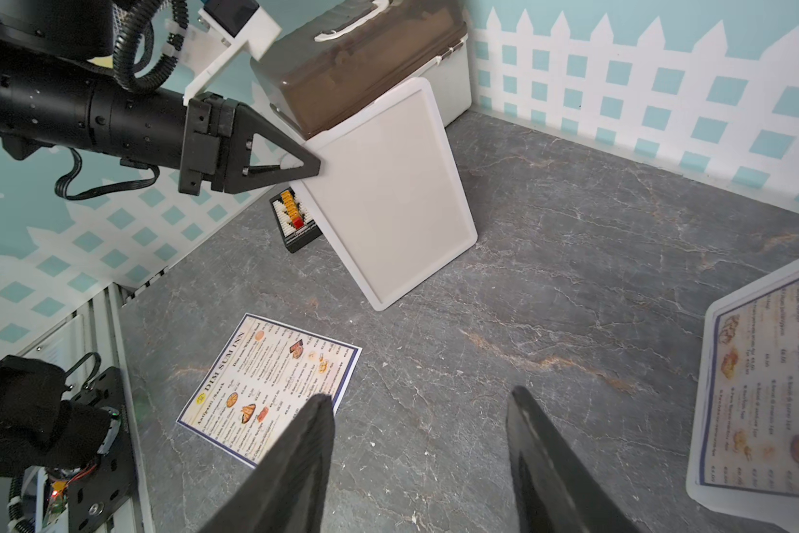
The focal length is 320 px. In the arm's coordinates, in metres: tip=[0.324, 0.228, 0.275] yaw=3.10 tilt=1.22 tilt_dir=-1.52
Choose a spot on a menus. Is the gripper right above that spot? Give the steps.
Menus: at (276, 365)
Going straight down, the gripper lands at: (491, 511)
Gap right in the picture ~ -0.257 m
Gap up in the picture ~ 0.140 m
Picture right, in the arm's axes = (cos(yaw), sin(yaw)) = (cos(3.10), sin(3.10)) = (-0.999, 0.042)
Picture up, in the arm's axes = (-sin(yaw), cos(yaw)) = (-0.042, -0.999)
Move = gap right * picture right + gap up * picture up = -0.257 * (-0.999, 0.042) + 0.140 * (-0.042, -0.999) = (0.251, -0.151) m
New position = tip + move = (0.324, 0.228) + (0.251, -0.151) = (0.575, 0.077) m
Distance to move = sqrt(0.251**2 + (-0.151)**2) = 0.293 m
Lined up (within 0.02 m)? 0.293 >= 0.02, so no
